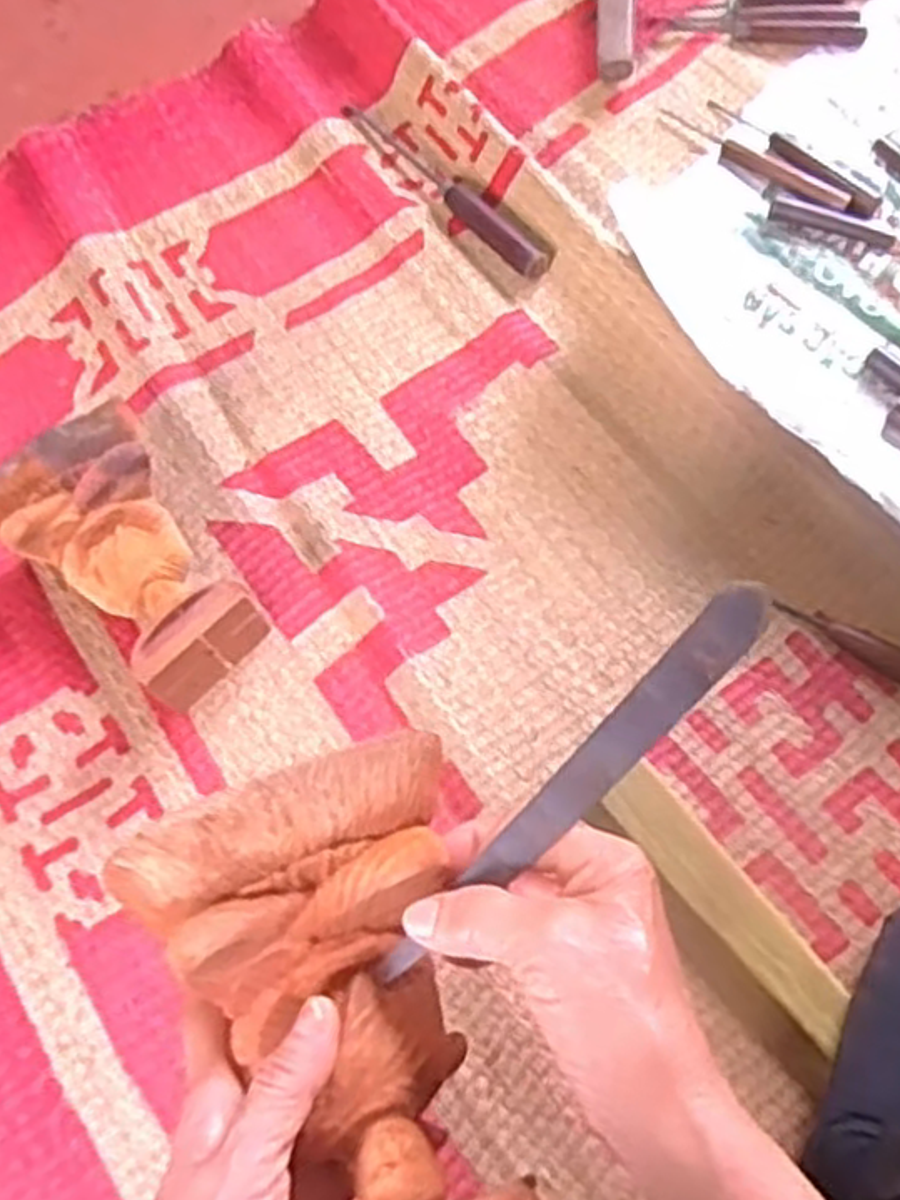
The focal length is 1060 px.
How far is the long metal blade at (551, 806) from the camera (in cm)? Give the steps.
Opposite edges: (756, 587), (395, 980)
Real span ≈ 19.6 cm
Apparent span = √((756 - 395)² + (980 - 587)²) = 534 px
Depth = focal length × real span / apparent span = 1060 × 19.6 / 534 = 38.9 cm
